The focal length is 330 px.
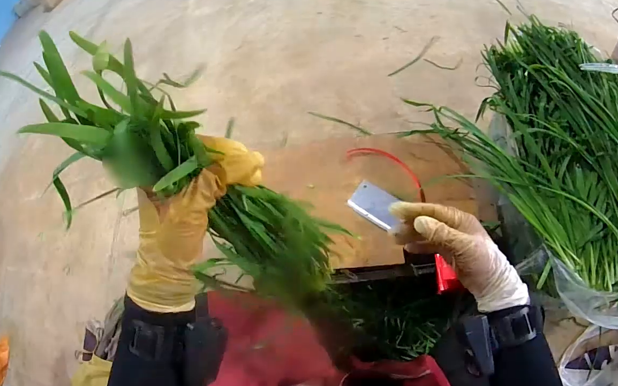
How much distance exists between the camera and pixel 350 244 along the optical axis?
640 millimetres

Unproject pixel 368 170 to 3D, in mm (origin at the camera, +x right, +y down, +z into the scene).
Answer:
(127, -50, 700)

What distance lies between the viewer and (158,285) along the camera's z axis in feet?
0.80

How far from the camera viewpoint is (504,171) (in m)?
0.50

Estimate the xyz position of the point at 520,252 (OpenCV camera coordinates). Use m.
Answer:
(0.517, 0.128, 0.675)

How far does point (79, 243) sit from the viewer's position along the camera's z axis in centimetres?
107.4

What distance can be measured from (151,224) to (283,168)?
550 mm

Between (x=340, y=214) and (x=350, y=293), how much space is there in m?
0.18

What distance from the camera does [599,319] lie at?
364 millimetres

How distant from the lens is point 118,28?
5.856 feet

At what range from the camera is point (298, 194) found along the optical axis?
2.388 ft

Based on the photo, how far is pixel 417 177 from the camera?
2.208 ft

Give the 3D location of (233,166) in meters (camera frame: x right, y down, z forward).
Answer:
(-0.058, -0.021, 0.250)

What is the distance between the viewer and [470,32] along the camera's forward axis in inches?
48.75

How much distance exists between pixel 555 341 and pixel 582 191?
2.085 feet
